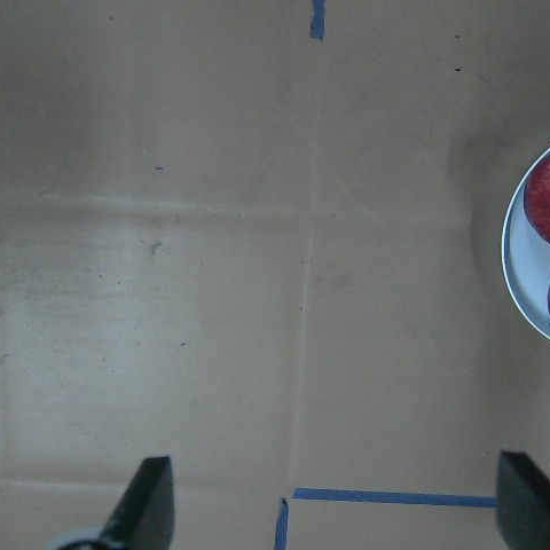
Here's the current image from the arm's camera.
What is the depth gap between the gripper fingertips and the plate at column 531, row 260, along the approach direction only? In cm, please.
Close to 26.1 centimetres.
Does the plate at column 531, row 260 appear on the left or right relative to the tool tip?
Right.
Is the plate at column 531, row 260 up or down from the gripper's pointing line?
It's up in the gripper's frame.
